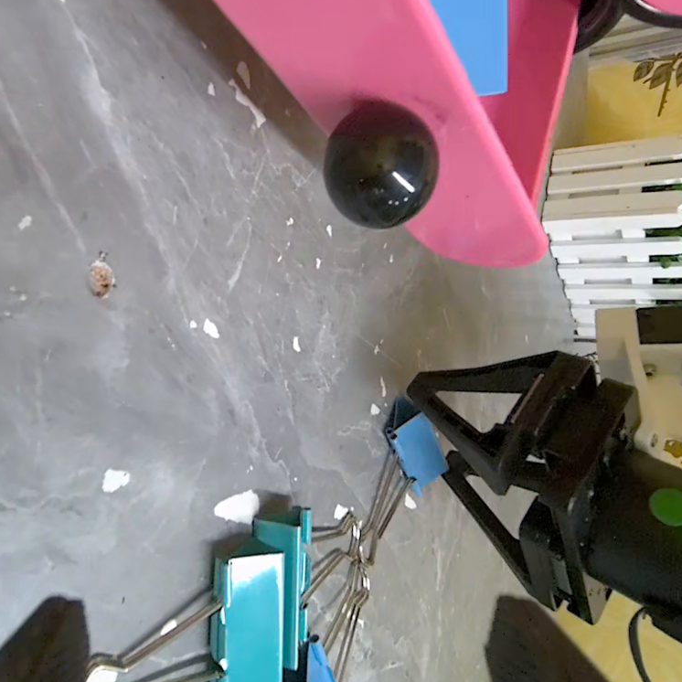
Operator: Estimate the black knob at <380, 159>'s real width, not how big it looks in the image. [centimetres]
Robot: About 2.9 centimeters
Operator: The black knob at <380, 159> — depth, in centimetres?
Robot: About 14.9 centimeters
